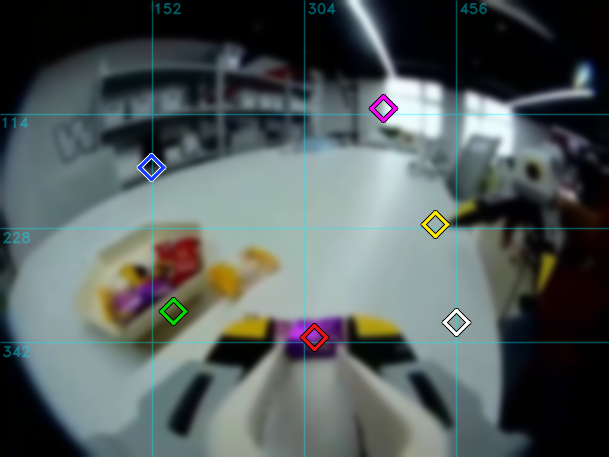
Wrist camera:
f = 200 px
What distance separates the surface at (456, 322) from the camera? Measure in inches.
~6 inches.
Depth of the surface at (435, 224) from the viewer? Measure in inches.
~13 inches.
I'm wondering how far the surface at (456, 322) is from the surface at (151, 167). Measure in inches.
~103 inches.
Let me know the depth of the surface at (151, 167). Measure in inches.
~67 inches.
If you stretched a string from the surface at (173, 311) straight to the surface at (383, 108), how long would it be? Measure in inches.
~223 inches.
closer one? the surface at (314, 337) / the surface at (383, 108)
The surface at (314, 337).
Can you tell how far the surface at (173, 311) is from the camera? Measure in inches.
~6 inches.
